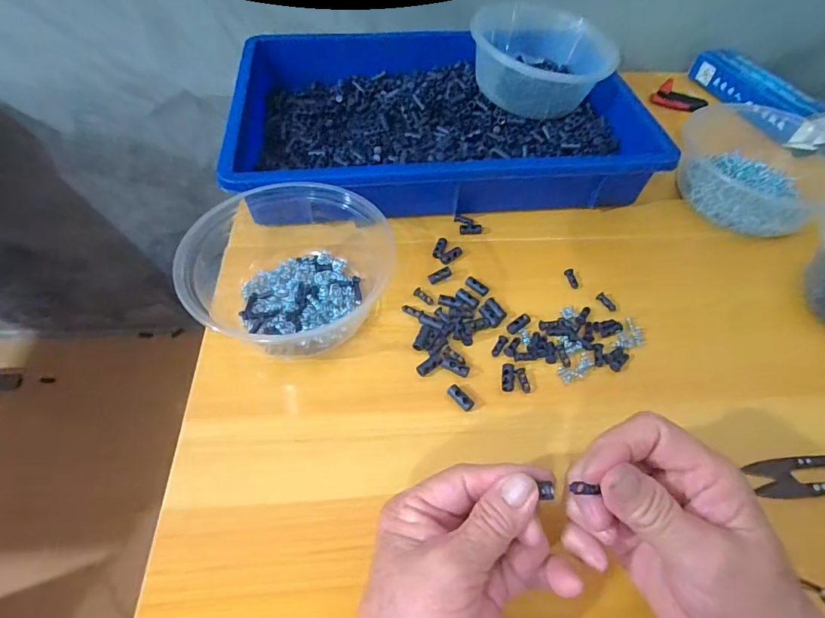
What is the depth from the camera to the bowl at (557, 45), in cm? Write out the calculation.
Edges: (474, 59), (620, 59)
Actual size across the line of sight ≈ 15.0 cm
Apparent size = 620 - 474 = 146 px
Focal length ≈ 470 px
Distance = focal length · actual size / apparent size = 470 · 15.0 / 146 = 48.3 cm
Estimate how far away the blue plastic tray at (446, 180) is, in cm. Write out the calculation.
Edges: (222, 145), (679, 148)
Actual size across the line of sight ≈ 44.3 cm
Apparent size = √((679 - 222)² + (148 - 145)²) = 457 px
Distance = focal length · actual size / apparent size = 470 · 44.3 / 457 = 45.6 cm
